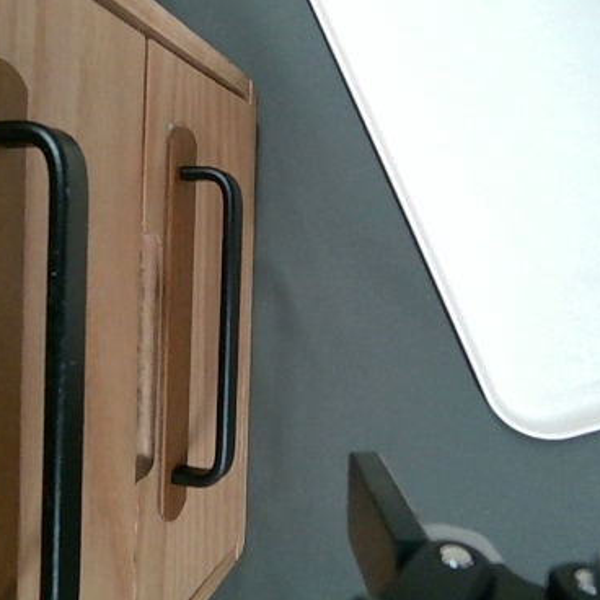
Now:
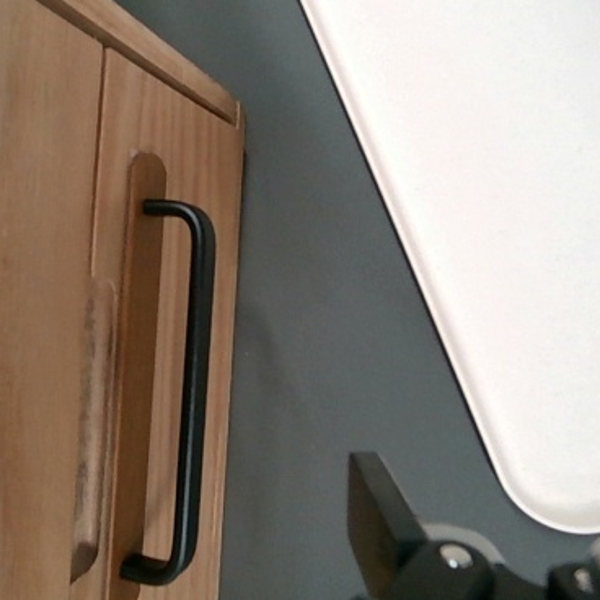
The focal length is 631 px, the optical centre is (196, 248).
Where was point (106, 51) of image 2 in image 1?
[148, 41]
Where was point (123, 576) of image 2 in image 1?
[173, 482]
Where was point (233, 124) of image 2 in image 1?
[247, 100]
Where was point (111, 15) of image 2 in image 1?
[150, 10]
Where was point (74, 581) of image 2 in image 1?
[137, 481]
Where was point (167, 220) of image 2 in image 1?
[198, 184]
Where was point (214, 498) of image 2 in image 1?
[240, 429]
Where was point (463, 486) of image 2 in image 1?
[456, 408]
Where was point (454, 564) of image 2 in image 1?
on the gripper
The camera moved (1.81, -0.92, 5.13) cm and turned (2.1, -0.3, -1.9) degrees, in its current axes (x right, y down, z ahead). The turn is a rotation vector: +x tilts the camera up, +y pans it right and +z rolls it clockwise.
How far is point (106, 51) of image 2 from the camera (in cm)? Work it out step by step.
In image 1: (148, 41)
Lens distortion: small
Corrected for the turn = (148, 41) rotated by (-2.1, 0.3, 1.9) degrees = (158, 65)
Shift in x = 158 - 106 = 52 px
Pixels from centre = 158 - 196 = -38 px
Depth = (focal length · move right - pixels from centre · move ahead) / shift = (631 · 1.81 - (-38) · 5.13) / 52 = (1142.11 - (-194.94)) / 52 = 1337.05 / 52 = 25.7 cm
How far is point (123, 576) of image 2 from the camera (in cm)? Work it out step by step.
In image 1: (173, 482)
Lens distortion: small
Corrected for the turn = (173, 482) rotated by (-2.1, 0.3, 1.9) degrees = (168, 508)
Shift in y = 508 - 576 = -68 px
Pixels from centre = 508 - 248 = 260 px
Depth = (focal length · move down - pixels from centre · move ahead) / shift = (631 · (-0.92) - 260 · 5.13) / (-68) = (-580.52 - 1333.8) / (-68) = -1914.32 / (-68) = 28.2 cm
